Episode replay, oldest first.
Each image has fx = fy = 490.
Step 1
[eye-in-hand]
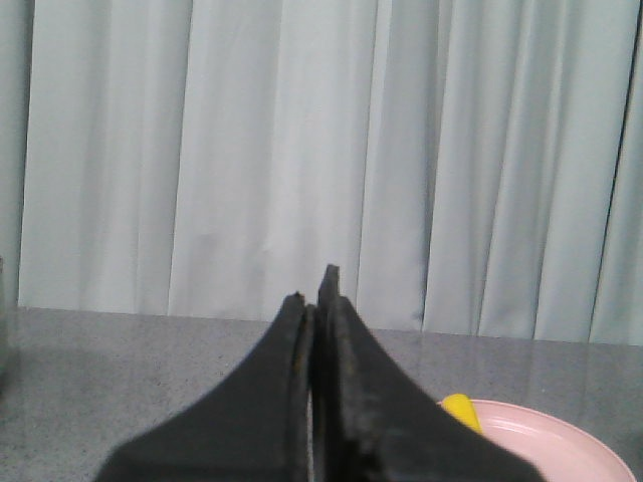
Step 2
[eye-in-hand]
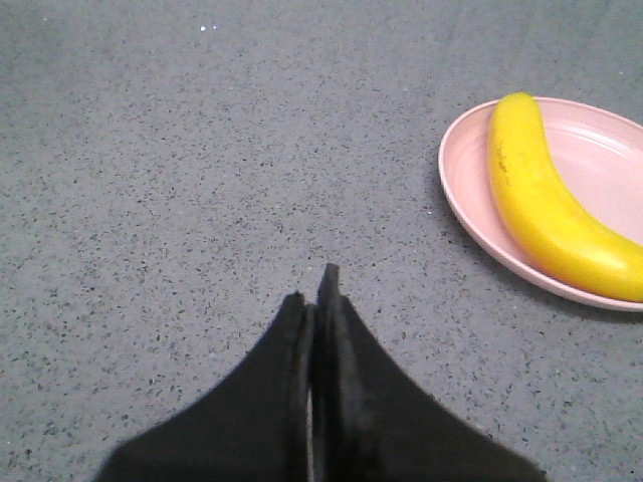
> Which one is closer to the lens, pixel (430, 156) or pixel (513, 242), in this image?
Pixel (513, 242) sits closer.
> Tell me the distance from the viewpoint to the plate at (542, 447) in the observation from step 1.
48.9 cm from the camera.
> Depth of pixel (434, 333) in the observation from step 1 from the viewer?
Around 83.6 cm.
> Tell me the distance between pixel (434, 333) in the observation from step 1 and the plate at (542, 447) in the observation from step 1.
I get 35.0 cm.
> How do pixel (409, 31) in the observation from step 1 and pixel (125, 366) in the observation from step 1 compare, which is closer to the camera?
Pixel (125, 366) in the observation from step 1 is nearer.
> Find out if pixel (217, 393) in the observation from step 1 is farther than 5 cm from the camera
Yes.
